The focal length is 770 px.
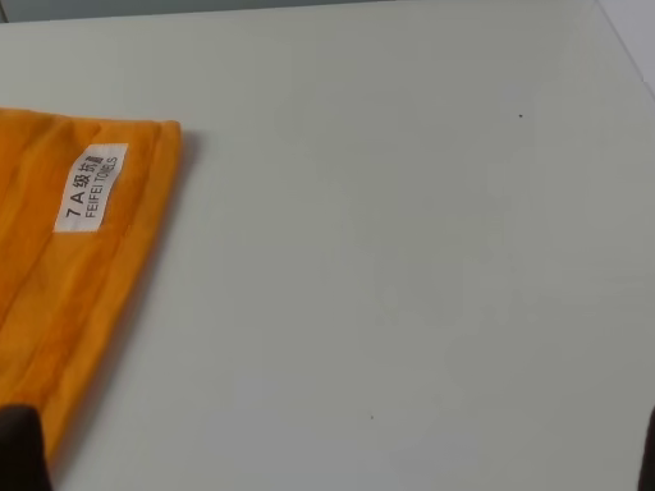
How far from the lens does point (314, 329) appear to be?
402mm

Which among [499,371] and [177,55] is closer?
[499,371]

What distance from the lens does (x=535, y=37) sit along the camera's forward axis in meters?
0.573

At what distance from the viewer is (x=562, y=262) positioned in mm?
429

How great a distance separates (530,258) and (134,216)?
229mm

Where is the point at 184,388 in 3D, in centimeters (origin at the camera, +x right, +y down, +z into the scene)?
(-7.0, 7.0, 38.1)

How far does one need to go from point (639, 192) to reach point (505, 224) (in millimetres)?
85

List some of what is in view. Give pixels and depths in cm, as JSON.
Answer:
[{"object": "label", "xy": [94, 187], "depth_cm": 46.6}]

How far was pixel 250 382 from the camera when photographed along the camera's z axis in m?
0.382

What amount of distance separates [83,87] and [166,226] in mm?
160

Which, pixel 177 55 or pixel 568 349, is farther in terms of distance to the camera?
pixel 177 55

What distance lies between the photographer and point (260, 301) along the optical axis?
417 mm

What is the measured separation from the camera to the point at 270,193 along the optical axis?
47.4cm

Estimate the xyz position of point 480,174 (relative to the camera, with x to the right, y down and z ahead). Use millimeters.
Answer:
(95, -44, 479)

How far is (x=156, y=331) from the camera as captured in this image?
0.404m

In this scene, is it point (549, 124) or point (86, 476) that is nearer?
point (86, 476)

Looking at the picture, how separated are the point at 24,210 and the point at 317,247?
0.573 ft

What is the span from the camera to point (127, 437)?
36.5 centimetres
